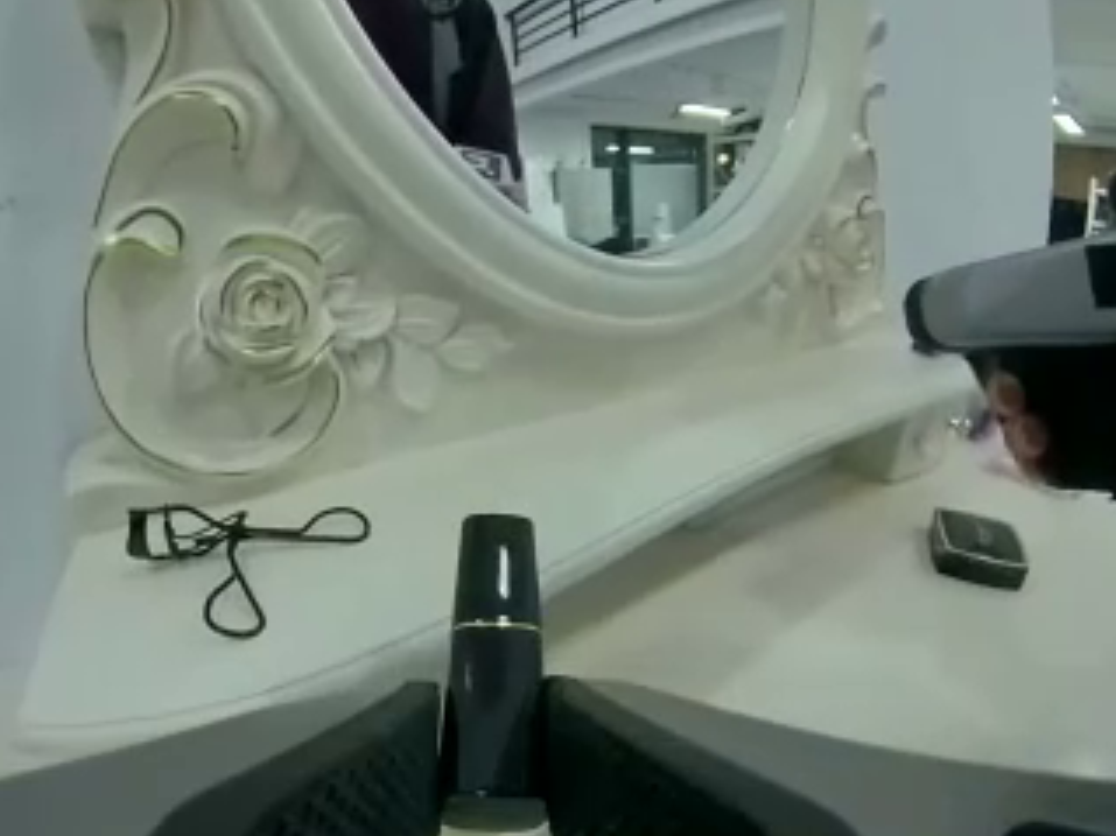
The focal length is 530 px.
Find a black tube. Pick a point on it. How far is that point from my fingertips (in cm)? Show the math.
Where the fingertips would meet: pixel (522, 669), depth ≈ 11.0 cm
Black tube: pixel (498, 631), depth ≈ 10.8 cm
Forward = object depth - fingertip depth = 10.8 - 11.0 = -0.2 cm
Right of the fingertips ≈ -0.5 cm
Down from the fingertips ≈ -1.0 cm
Total distance = √(forward² + right² + down²) = √((-0.2)² + (-0.5)² + (-1.0)²) = 1.1 cm
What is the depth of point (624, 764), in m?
0.072
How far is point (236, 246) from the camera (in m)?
0.219
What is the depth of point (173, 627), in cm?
17.3
